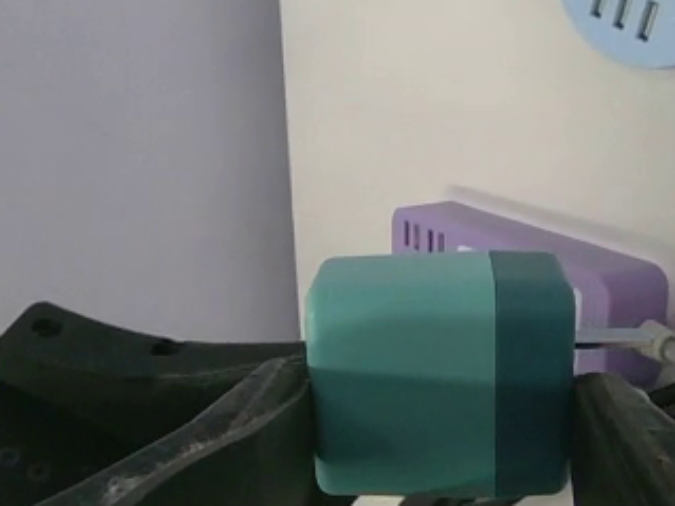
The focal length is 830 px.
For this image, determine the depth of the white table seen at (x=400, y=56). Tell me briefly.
It's 45.4 cm away.

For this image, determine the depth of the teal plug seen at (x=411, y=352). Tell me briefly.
It's 13.5 cm away.

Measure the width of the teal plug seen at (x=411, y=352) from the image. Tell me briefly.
Probably around 4.3 cm.

